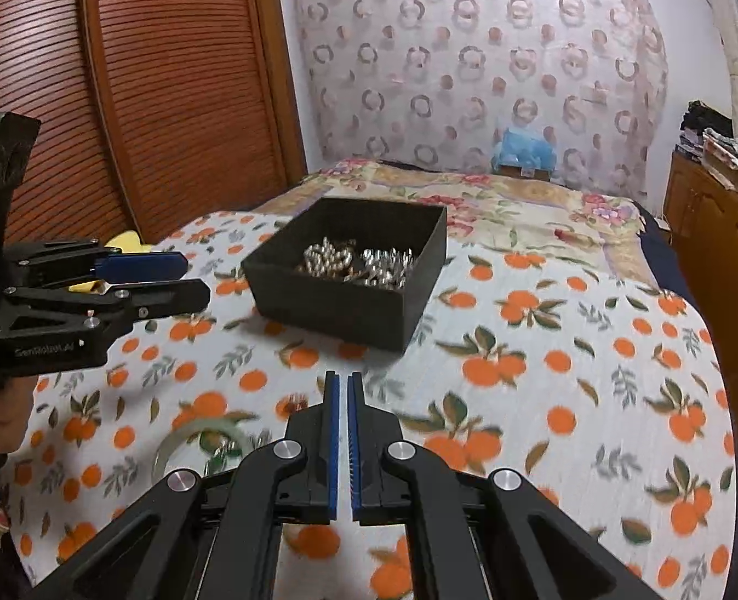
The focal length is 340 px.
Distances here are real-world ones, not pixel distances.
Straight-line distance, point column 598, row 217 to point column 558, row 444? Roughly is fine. 118 centimetres.
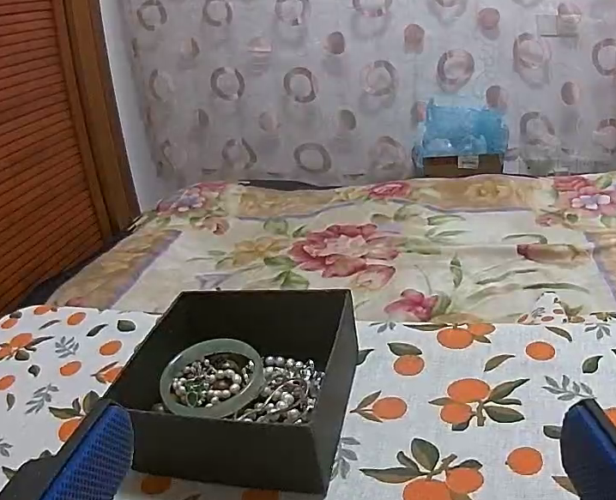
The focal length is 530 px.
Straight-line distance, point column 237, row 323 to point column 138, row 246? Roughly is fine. 99 centimetres.
